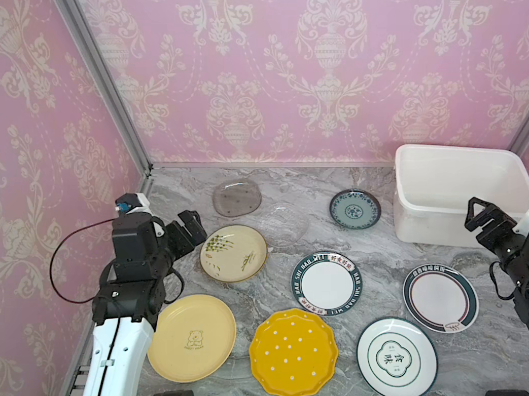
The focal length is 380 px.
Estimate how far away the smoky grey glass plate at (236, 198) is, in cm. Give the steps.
Edge pixels: (212, 198), (261, 198)
Real size ~ 14.6 cm
Size in the image = 261 - 212 = 49 px
Distance from the camera = focal length * real size / size in the image = 380 * 14.6 / 49 = 113.2 cm
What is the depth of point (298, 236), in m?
1.06
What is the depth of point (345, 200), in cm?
114.1
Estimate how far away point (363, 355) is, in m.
0.85
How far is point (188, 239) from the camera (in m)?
0.68
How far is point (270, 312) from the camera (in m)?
0.92
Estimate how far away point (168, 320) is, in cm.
89.1
